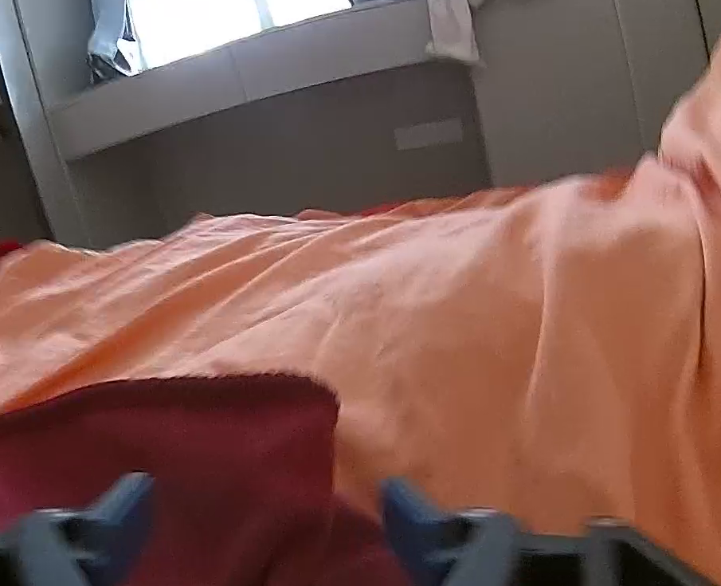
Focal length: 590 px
Depth-wise, of the spot at pixel (385, 88) and the spot at pixel (376, 344), the nearer is the spot at pixel (376, 344).
Depth-wise, of the spot at pixel (379, 314) and the spot at pixel (672, 450), the nearer is the spot at pixel (672, 450).
Depth-wise, of the spot at pixel (479, 448) and the spot at pixel (466, 187), the nearer is the spot at pixel (479, 448).
